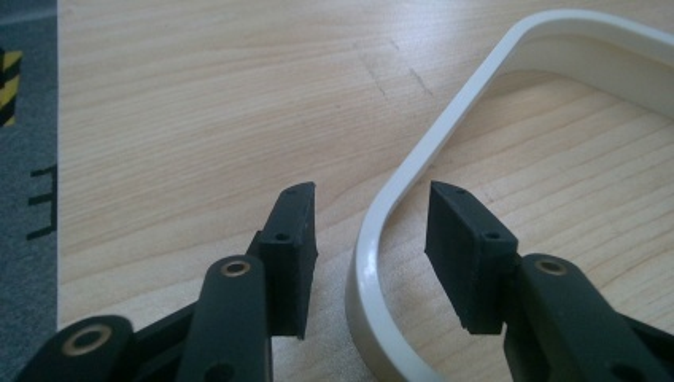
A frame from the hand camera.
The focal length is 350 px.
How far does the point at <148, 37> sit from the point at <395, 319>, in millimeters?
Straight line: 191 millimeters.

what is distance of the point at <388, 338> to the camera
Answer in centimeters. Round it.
Close to 9 centimeters.

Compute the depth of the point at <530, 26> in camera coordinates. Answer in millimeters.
Close to 149 millimeters.

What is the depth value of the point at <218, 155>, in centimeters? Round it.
Around 15 centimeters.

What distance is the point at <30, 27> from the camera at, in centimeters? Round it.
Roughly 114 centimeters.

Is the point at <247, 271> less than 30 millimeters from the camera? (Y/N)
N

